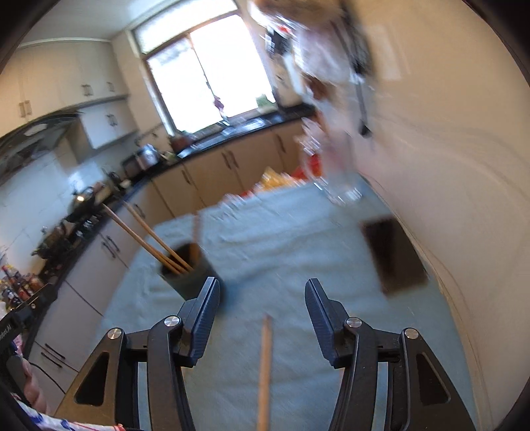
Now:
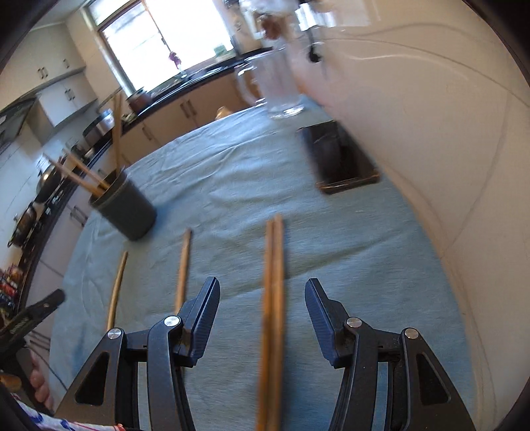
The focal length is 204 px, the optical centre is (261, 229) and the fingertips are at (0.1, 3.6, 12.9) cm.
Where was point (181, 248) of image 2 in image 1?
[260, 332]
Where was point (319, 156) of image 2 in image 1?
[379, 253]
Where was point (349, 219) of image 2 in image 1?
[404, 317]
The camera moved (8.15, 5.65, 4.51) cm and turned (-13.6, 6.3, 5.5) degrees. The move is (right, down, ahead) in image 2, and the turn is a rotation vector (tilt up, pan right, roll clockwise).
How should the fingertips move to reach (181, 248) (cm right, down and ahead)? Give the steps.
In image 1: (260, 332)
Lens distortion: too large to triangulate
Depth by eye ≈ 24.4 cm
Right of the camera ≈ -10.1 cm
Down from the camera ≈ 2.4 cm
From the fingertips = (right, down, depth) - fingertips = (-10.1, 2.4, 24.4) - (0.1, 3.6, 12.9) = (-10.2, -1.2, 11.5) cm
Between the fingers? no
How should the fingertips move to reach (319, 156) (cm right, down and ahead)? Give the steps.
In image 1: (379, 253)
Lens distortion: too large to triangulate
Depth by eye ≈ 25.3 cm
Right of the camera ≈ 7.8 cm
Down from the camera ≈ -9.7 cm
From the fingertips = (right, down, depth) - fingertips = (7.8, -9.7, 25.3) - (0.1, 3.6, 12.9) = (7.7, -13.3, 12.4) cm
Between the fingers? no
